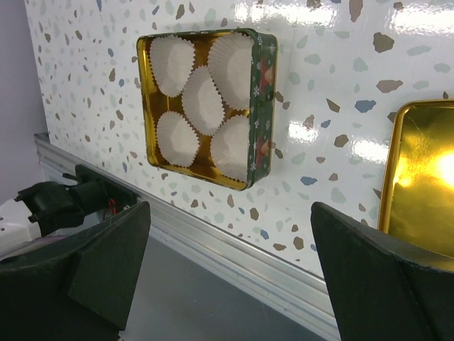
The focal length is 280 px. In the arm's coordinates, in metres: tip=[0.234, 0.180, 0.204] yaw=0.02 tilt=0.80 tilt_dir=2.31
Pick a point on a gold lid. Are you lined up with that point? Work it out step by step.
Gold lid: at (418, 177)
Going straight down, the gripper lands at: (332, 146)
Gap right in the picture ≈ 0.084 m
Gap up in the picture ≈ -0.020 m
Picture right, in the arm's axes = (cos(yaw), sin(yaw)) = (cos(0.02), sin(0.02)) = (1.000, 0.020)
Picture up, in the arm's axes = (-sin(yaw), cos(yaw)) = (-0.020, 1.000)
Move = gap right * picture right + gap up * picture up = 0.084 * (1.000, 0.020) + (-0.020) * (-0.020, 1.000) = (0.084, -0.018) m
New position = tip + move = (0.234, 0.180) + (0.084, -0.018) = (0.318, 0.162) m
Distance to move = sqrt(0.084^2 + (-0.018)^2) = 0.086 m
Lined up (within 0.02 m)? 0.086 >= 0.02, so no
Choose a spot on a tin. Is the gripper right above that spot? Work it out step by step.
Tin: at (259, 106)
Going straight down, the gripper lands at: (332, 146)
Gap right in the picture ≈ -0.069 m
Gap up in the picture ≈ 0.041 m
Picture right, in the arm's axes = (cos(yaw), sin(yaw)) = (cos(0.02), sin(0.02)) = (1.000, 0.020)
Picture up, in the arm's axes = (-sin(yaw), cos(yaw)) = (-0.020, 1.000)
Move = gap right * picture right + gap up * picture up = -0.069 * (1.000, 0.020) + 0.041 * (-0.020, 1.000) = (-0.070, 0.040) m
New position = tip + move = (0.234, 0.180) + (-0.070, 0.040) = (0.164, 0.220) m
Distance to move = sqrt((-0.070)^2 + 0.040^2) = 0.081 m
Lined up (within 0.02 m)? 0.081 >= 0.02, so no
